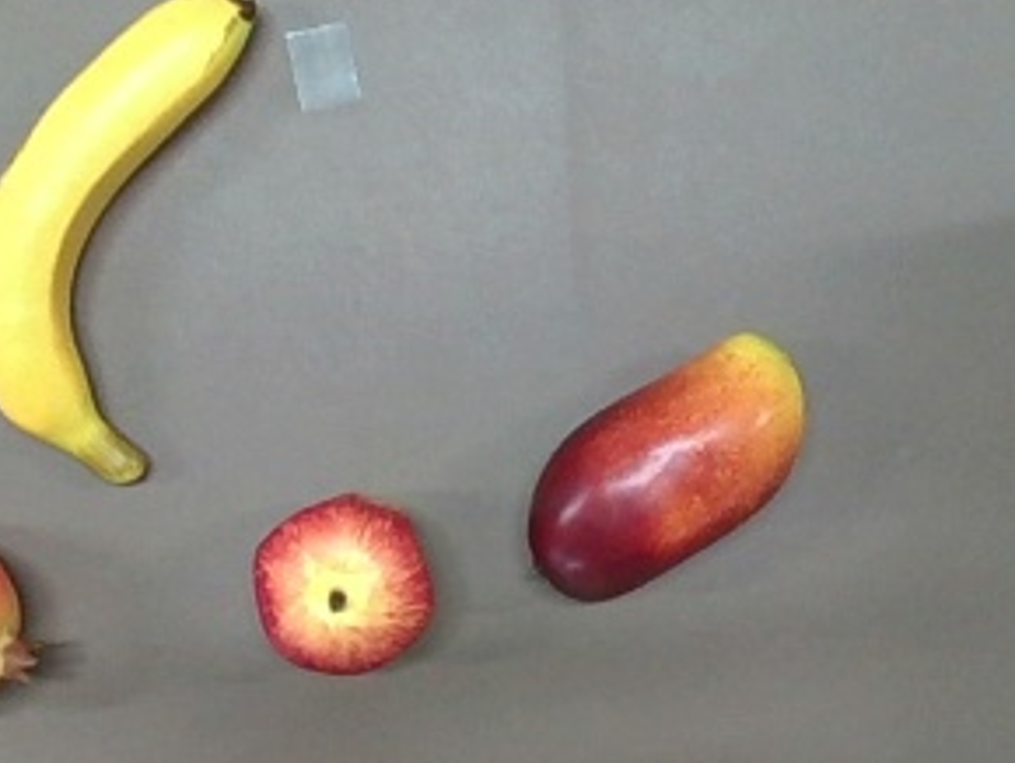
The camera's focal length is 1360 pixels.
Suppose the curved yellow banana and the apple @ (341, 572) switched positions. On which side of the curved yellow banana would the apple then be, right or left? Return JSON.
=> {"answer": "left"}
If arms enter from the left and right edges of the photo and the nearer arm always does the grasp, should the left arm take the curved yellow banana? Return JSON.
=> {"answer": "yes"}
If this image were displayed mirrored, would the apple show up on the right or left half? Return JSON.
=> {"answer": "right"}
